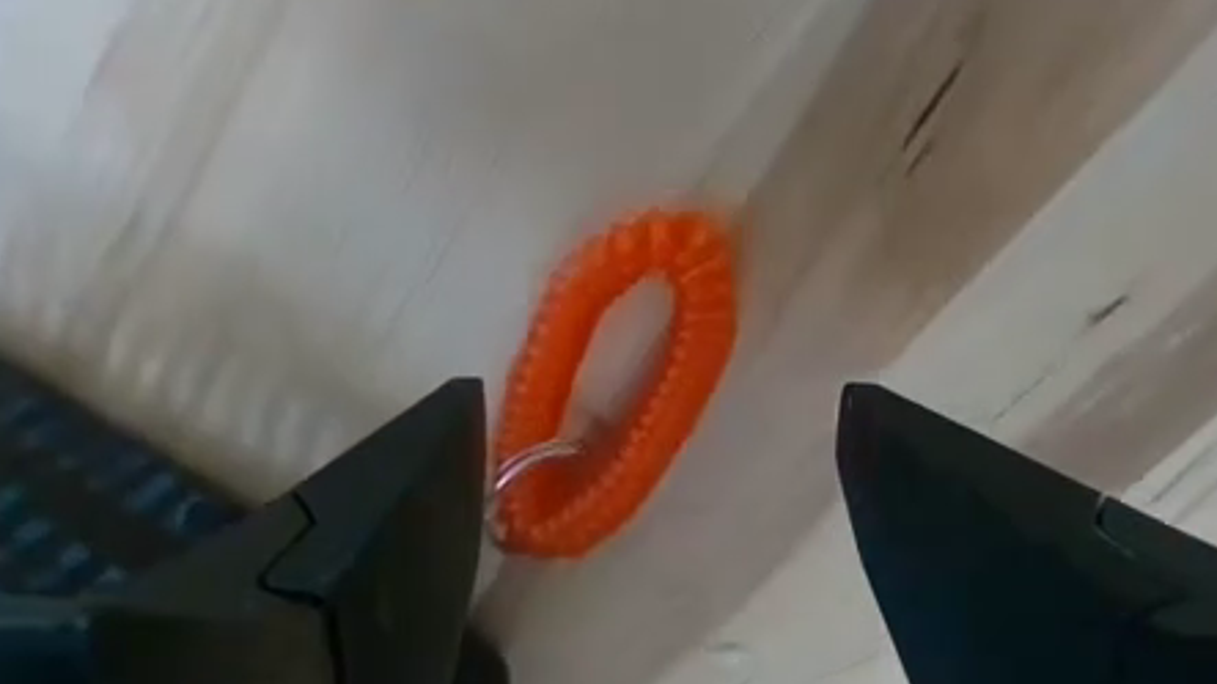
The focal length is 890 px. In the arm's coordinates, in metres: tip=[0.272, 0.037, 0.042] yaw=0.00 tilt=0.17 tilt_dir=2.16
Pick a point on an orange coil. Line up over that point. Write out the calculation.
Orange coil: pixel (575, 501)
Spot straight below the gripper: (662, 355)
Gap right in the image ≈ -0.014 m
Gap up in the image ≈ -0.025 m
Image right, in the arm's axes = (cos(yaw), sin(yaw)) = (cos(0.00), sin(0.00)) = (1.000, 0.000)
Image up, in the arm's axes = (-sin(yaw), cos(yaw)) = (0.000, 1.000)
Move = gap right * image right + gap up * image up = -0.014 * (1.000, 0.000) + (-0.025) * (0.000, 1.000) = (-0.014, -0.025) m
Target = tip + move = (0.272, 0.037) + (-0.014, -0.025) = (0.258, 0.012) m
Distance to move = sqrt((-0.014)^2 + (-0.025)^2) = 0.029 m
Lined up already (within 0.02 m)? 0.029 >= 0.02, so no
